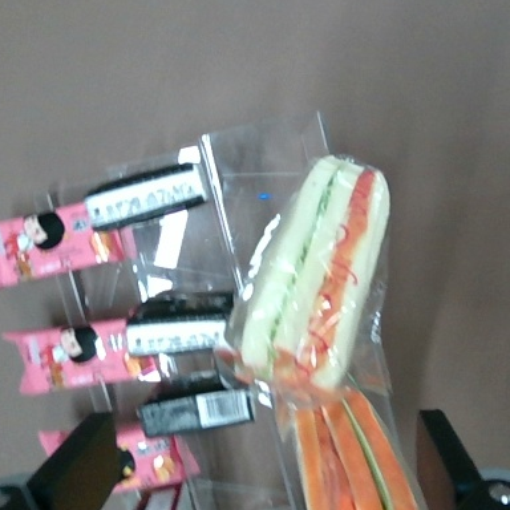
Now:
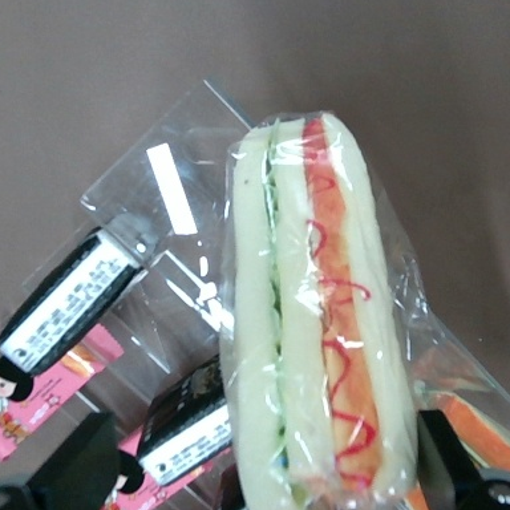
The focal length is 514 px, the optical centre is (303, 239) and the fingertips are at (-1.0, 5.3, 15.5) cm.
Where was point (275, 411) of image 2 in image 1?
[279, 309]
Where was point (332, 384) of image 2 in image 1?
[314, 316]
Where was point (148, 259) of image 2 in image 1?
[215, 198]
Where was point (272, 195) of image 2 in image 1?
[326, 200]
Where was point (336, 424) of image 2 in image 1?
[308, 334]
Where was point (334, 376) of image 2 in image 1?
[318, 312]
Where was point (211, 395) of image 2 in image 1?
[199, 311]
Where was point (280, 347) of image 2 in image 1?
[295, 280]
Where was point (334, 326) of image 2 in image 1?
[329, 287]
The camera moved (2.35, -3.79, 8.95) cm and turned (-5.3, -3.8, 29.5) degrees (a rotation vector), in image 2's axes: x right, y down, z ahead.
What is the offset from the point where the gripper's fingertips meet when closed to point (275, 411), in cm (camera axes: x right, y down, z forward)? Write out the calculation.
In image 1: (279, 309)
Lens distortion: small
Without the rotation = (279, 309) rotated by (5.3, 3.8, -29.5) degrees = (337, 257)
Disparity in y = 257 - 411 = -154 px
Pixels from centre = 257 - 239 = 18 px
Depth = (focal length * move down - pixels from centre * move ahead) / disparity = (514 * (-3.79) - 18 * 8.95) / (-154) = (-1948.06 - 161.1) / (-154) = -2109.16 / (-154) = 13.7 cm
Right of the camera = (x - centre x) * depth / focal length = (275 - 303) * 13.7 / 514 = -0.7 cm
Down from the camera = (y - centre y) * depth / focal length = (411 - 239) * 13.7 / 514 = 4.6 cm
From the fingertips = (right, down, depth) - fingertips = (-0.7, 4.6, 13.7) - (-1.0, 5.3, 15.5) = (0.3, -0.7, -1.8) cm
Is that point where the fingertips would close? yes
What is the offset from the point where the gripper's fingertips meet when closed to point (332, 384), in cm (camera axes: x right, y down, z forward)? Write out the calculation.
In image 1: (314, 316)
Lens distortion: small
Without the rotation = (314, 316) rotated by (5.3, 3.8, -29.5) degrees = (371, 246)
Disparity in y = 246 - 384 = -138 px
Pixels from centre = 246 - 239 = 7 px
Depth = (focal length * move down - pixels from centre * move ahead) / disparity = (514 * (-3.79) - 7 * 8.95) / (-138) = (-1948.06 - 62.65) / (-138) = -2010.71 / (-138) = 14.6 cm
Right of the camera = (x - centre x) * depth / focal length = (332 - 303) * 14.6 / 514 = 0.8 cm
Down from the camera = (y - centre y) * depth / focal length = (384 - 239) * 14.6 / 514 = 4.1 cm
From the fingertips = (right, down, depth) - fingertips = (0.8, 4.1, 14.6) - (-1.0, 5.3, 15.5) = (1.8, -1.2, -0.9) cm
Is that point where the fingertips would close? maybe
